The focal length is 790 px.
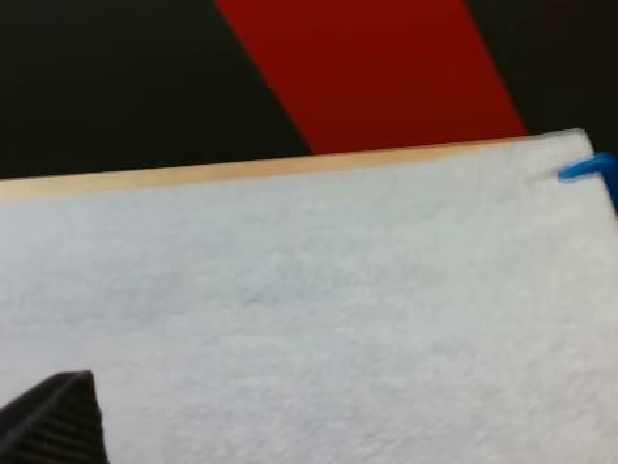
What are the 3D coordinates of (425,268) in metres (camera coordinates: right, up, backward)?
(0.093, -0.029, -0.632)

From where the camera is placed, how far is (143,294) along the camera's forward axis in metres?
0.658

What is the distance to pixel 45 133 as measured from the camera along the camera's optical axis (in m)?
1.038

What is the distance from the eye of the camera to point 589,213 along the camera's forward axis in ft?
2.160

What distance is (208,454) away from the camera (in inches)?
20.07

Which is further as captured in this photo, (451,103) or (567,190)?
(451,103)

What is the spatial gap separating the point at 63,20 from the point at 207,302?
1.573 feet

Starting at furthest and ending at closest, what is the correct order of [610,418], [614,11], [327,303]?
[614,11] > [327,303] > [610,418]

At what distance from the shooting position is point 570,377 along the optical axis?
515mm

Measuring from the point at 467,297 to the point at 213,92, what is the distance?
1.697 ft

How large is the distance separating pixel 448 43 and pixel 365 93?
0.391 feet

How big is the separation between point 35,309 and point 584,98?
0.658m

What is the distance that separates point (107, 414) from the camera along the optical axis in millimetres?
552

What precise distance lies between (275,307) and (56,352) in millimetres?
166

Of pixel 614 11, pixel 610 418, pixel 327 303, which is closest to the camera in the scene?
pixel 610 418

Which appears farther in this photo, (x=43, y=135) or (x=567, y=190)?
(x=43, y=135)

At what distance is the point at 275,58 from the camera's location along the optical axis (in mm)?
970

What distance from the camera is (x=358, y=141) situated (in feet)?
3.365

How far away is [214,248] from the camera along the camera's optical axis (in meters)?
0.697

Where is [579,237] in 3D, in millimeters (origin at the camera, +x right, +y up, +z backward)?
(219, -4, -633)

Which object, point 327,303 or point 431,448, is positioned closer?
point 431,448

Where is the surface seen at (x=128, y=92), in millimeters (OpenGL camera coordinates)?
(-220, 171, -999)

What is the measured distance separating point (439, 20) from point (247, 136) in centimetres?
28.4
